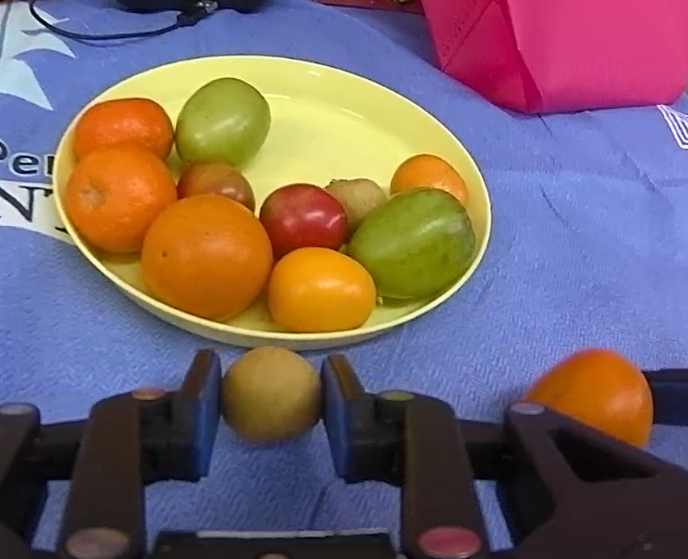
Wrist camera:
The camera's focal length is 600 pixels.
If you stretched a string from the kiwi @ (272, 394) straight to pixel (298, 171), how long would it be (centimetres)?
15.2

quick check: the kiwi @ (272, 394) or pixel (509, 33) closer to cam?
kiwi @ (272, 394)

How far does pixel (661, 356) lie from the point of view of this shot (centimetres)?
22.8

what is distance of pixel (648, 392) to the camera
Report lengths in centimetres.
16.4

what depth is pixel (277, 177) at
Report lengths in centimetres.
25.9

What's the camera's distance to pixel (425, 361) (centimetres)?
20.4

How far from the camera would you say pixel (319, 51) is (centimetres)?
35.6

